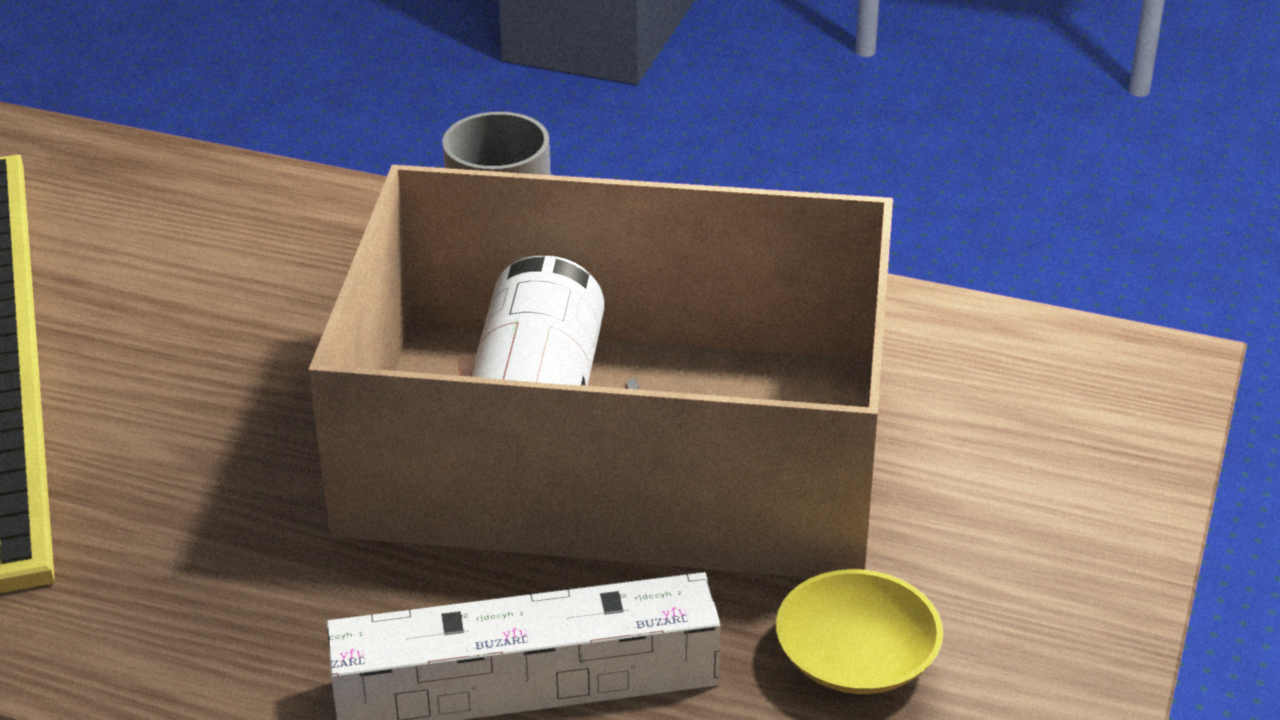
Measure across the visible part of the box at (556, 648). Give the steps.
True span ≈ 19.6 cm
Edge pixels: (332, 678), (719, 628)
Span in pixels = sqrt((719 - 332)^2 + (678 - 628)^2) = 390 px
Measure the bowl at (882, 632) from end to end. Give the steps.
True span ≈ 8.6 cm
Edge pixels: (777, 632), (942, 632)
Span in pixels = 942 - 777 = 165 px
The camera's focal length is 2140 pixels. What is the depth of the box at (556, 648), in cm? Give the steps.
Distance = focal length * true span / span in pixels = 2140 * 19.6 / 390 = 107.5 cm
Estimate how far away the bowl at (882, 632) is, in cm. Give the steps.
Distance = focal length * true span / span in pixels = 2140 * 8.6 / 165 = 111.5 cm
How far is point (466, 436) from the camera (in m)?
1.145
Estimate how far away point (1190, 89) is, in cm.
291.4
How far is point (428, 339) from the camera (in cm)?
134.2
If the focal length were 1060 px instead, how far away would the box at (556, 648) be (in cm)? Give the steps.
Distance = focal length * true span / span in pixels = 1060 * 19.6 / 390 = 53.3 cm
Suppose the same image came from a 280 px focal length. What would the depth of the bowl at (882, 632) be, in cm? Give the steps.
Distance = focal length * true span / span in pixels = 280 * 8.6 / 165 = 14.6 cm
